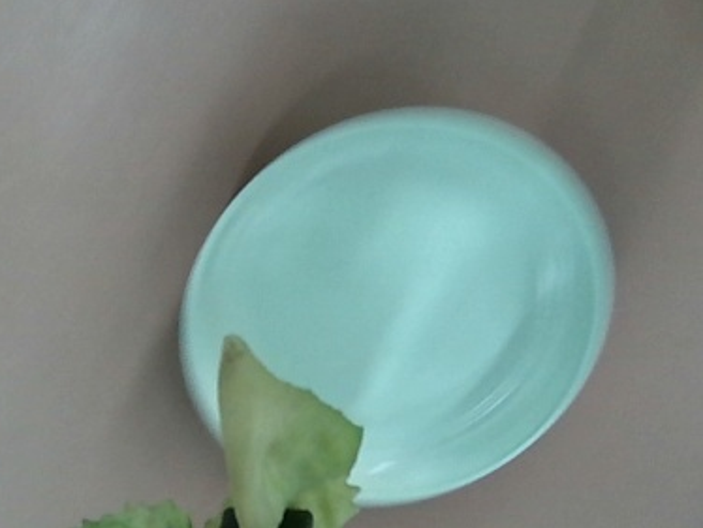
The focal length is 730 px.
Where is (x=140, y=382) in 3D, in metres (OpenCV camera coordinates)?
(-0.105, 0.059, 0.355)

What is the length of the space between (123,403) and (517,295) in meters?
0.20

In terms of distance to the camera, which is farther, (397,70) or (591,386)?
(591,386)

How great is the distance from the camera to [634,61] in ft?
1.10

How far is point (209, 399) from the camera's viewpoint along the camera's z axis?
0.34 m

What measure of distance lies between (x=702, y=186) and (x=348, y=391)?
202 mm

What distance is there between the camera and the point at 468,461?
38.4cm

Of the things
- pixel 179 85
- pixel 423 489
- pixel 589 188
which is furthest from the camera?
pixel 423 489

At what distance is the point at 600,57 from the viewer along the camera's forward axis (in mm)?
333

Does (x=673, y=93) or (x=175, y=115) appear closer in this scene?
(x=175, y=115)

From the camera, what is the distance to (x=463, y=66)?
1.064ft

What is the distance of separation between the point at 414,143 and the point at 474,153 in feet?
0.09

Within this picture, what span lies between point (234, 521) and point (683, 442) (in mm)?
359

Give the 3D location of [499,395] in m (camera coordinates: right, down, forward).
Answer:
(0.077, 0.069, 0.383)

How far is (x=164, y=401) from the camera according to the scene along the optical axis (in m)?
0.36

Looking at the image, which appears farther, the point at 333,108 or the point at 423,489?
the point at 423,489

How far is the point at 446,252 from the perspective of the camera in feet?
1.15

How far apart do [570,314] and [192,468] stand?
8.26 inches

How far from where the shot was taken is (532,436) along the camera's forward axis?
14.89 inches

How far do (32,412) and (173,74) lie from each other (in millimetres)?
181

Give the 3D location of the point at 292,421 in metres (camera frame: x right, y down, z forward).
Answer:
(-0.014, 0.036, 0.165)

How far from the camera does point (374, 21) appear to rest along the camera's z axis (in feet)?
1.02

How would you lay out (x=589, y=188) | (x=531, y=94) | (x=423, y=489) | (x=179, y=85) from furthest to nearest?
(x=423, y=489), (x=589, y=188), (x=531, y=94), (x=179, y=85)
